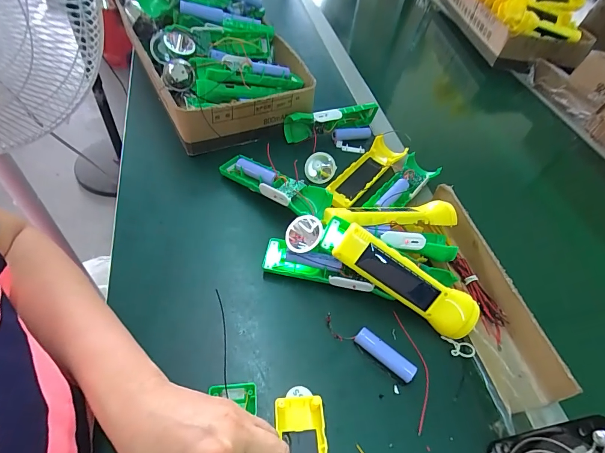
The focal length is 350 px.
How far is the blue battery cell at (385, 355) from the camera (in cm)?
36.3
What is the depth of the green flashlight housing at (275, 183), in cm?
47.1
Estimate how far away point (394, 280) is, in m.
0.352
